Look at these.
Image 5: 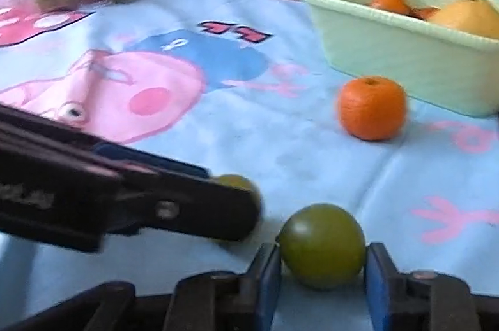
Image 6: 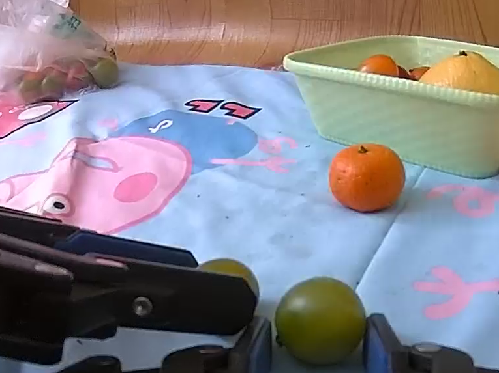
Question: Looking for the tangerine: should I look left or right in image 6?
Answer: right

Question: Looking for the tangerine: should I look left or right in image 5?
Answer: right

